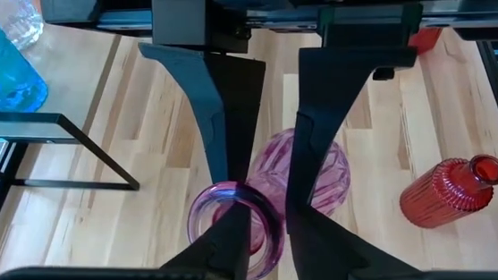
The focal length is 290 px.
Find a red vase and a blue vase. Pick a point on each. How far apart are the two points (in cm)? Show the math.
Red vase: pixel (451, 193), depth ≈ 28.3 cm
Blue vase: pixel (1, 83), depth ≈ 26.6 cm
Offset across the image ≈ 44.2 cm
Depth offset = 28.3 - 26.6 = 1.7 cm
Distance = √(offset across the image² + depth offset²) = √(44.2² + 1.7²) = 44.2 cm
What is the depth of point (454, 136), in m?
0.409
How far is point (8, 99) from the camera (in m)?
0.278
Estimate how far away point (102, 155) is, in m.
0.325
